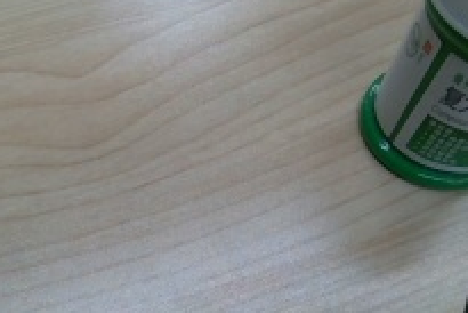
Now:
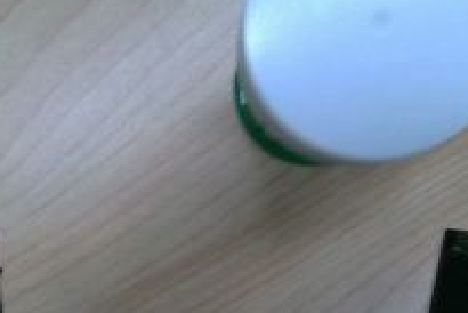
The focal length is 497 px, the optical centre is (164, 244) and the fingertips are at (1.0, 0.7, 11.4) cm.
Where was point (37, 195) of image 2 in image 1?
[141, 174]
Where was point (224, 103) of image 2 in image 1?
[350, 127]
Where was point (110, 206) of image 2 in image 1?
[218, 196]
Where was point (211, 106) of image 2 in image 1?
[338, 126]
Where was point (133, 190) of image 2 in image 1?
[246, 186]
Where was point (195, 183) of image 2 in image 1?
[313, 189]
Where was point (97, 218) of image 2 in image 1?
[201, 205]
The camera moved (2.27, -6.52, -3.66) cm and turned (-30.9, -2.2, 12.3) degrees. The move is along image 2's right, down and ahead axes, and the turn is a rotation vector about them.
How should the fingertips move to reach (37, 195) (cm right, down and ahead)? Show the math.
Same point in image 1: (141, 174)
Lens distortion: small
Without the rotation = (141, 174) rotated by (30.9, 2.2, -12.3) degrees = (104, -147)
Shift in y = -147 - 195 = -342 px
Pixels from centre = -147 - 244 = -391 px
Depth = (focal length * move down - pixels from centre * move ahead) / shift = (497 * (-6.52) - (-391) * (-3.66)) / (-342) = (-3240.44 - 1431.06) / (-342) = -4671.5 / (-342) = 13.7 cm
Right of the camera = (x - centre x) * depth / focal length = (37 - 164) * 13.7 / 497 = -3.5 cm
Down from the camera = (y - centre y) * depth / focal length = (195 - 244) * 13.7 / 497 = -1.4 cm
Offset = (right, down, depth) - fingertips = (-3.5, -1.4, 13.7) - (1.0, 0.7, 11.4) = (-4.5, -2.1, 2.3) cm
Between the fingers? no
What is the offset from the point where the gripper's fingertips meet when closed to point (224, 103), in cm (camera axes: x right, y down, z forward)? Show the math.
Same point in image 1: (350, 127)
Lens distortion: small
Without the rotation = (350, 127) rotated by (30.9, 2.2, -12.3) degrees = (373, -308)
Shift in y = -308 - 103 = -411 px
Pixels from centre = -308 - 244 = -552 px
Depth = (focal length * move down - pixels from centre * move ahead) / shift = (497 * (-6.52) - (-552) * (-3.66)) / (-411) = (-3240.44 - 2020.32) / (-411) = -5260.76 / (-411) = 12.8 cm
Right of the camera = (x - centre x) * depth / focal length = (224 - 164) * 12.8 / 497 = 1.5 cm
Down from the camera = (y - centre y) * depth / focal length = (103 - 244) * 12.8 / 497 = -3.6 cm
Offset = (right, down, depth) - fingertips = (1.5, -3.6, 12.8) - (1.0, 0.7, 11.4) = (0.5, -4.3, 1.4) cm
Between the fingers? no
